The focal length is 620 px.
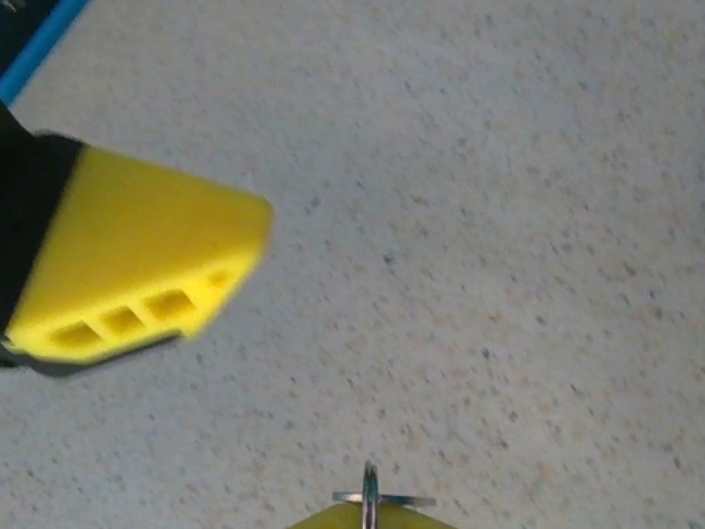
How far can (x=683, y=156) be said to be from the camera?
10.27 inches

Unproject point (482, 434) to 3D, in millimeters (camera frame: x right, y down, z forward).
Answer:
(52, 68, 241)

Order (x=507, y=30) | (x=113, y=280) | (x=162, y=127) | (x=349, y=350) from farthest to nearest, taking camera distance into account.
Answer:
(x=162, y=127), (x=507, y=30), (x=349, y=350), (x=113, y=280)

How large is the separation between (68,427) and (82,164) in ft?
0.79

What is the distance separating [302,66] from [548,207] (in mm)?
206

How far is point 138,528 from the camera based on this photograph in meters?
0.29

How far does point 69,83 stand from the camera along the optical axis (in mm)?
549

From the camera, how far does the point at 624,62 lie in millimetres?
298

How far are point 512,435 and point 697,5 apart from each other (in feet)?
0.73

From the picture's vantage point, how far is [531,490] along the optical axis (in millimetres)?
223

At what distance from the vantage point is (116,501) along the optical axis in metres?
0.31

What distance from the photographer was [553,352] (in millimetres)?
245

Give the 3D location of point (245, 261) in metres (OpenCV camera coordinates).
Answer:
(-0.024, -0.001, 0.139)

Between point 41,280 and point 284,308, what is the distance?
0.18m

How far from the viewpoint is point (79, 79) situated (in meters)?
0.55

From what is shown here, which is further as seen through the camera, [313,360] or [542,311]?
[313,360]

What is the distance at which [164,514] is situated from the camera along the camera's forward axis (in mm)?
290

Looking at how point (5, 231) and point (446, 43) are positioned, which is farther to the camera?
point (446, 43)

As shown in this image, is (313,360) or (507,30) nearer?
(313,360)

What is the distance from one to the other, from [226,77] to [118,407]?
0.24m

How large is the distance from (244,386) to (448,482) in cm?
11.7

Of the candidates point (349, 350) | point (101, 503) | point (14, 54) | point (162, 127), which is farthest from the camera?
point (14, 54)

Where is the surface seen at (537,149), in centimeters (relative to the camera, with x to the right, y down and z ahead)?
(8.8, -5.4, 29.6)
